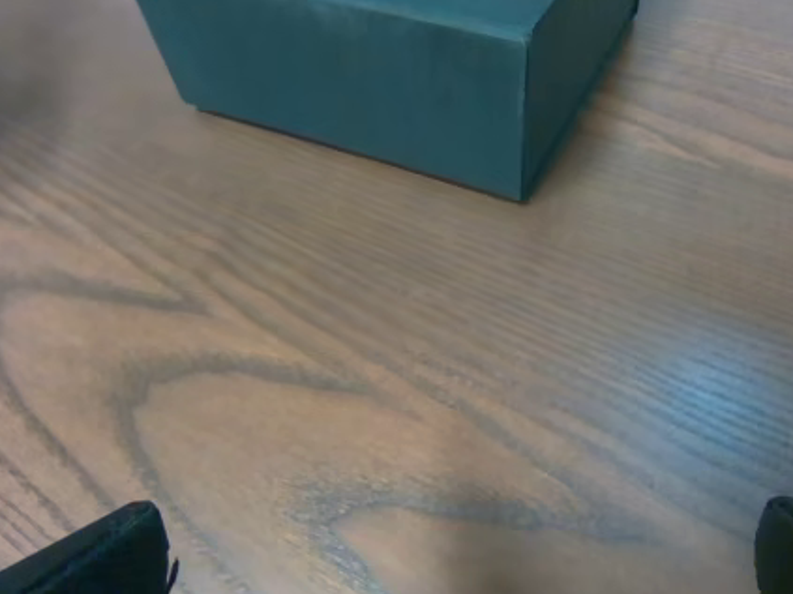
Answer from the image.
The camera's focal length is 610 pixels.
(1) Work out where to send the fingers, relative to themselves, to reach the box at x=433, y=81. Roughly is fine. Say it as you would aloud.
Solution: Left: one centimetre, up: six centimetres, forward: nineteen centimetres.
